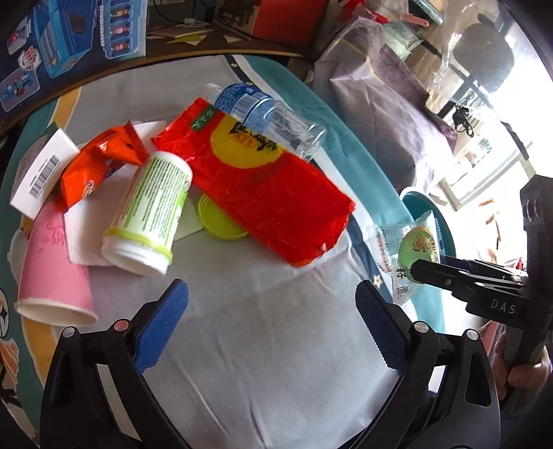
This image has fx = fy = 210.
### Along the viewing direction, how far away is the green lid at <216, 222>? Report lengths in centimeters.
18.0 centimetres

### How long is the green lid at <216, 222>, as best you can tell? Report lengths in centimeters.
4.6 centimetres

